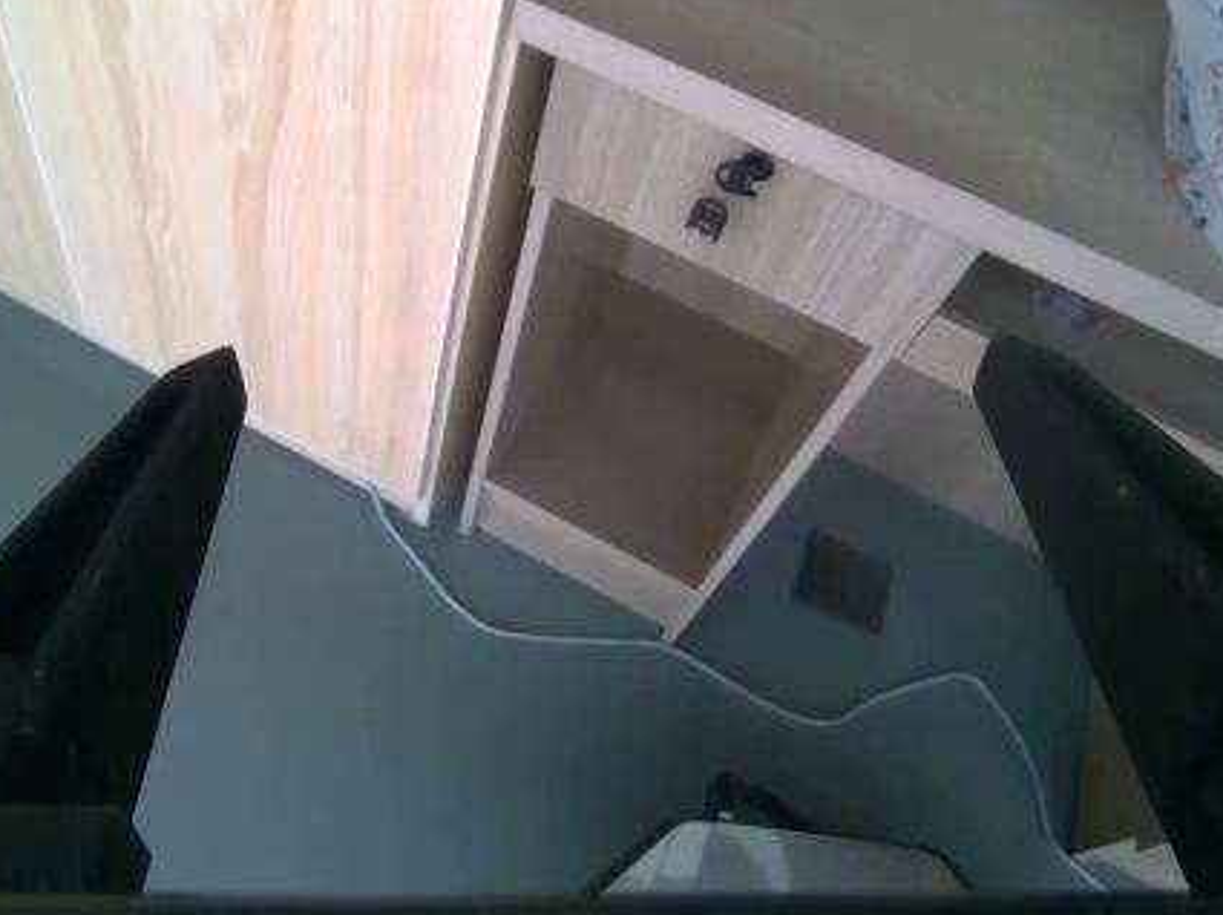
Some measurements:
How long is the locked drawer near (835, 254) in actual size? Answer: 0.29 m
